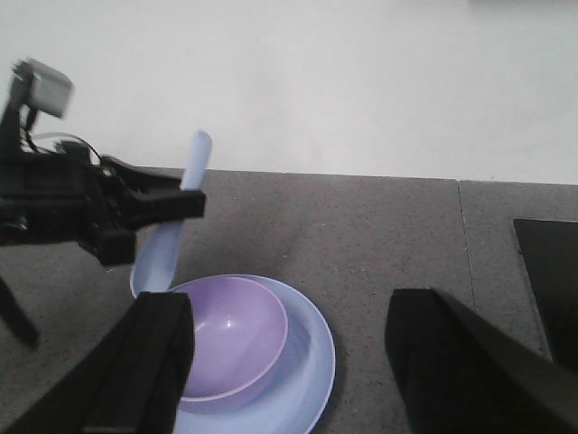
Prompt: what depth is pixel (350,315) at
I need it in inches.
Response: 19.0 inches

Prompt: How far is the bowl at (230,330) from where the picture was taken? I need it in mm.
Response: 457 millimetres

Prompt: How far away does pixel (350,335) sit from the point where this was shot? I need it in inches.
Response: 18.1 inches

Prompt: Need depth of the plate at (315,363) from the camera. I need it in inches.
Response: 16.3 inches

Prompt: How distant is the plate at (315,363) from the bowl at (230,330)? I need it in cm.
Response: 9.6 centimetres

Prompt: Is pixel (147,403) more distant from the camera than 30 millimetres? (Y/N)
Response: Y

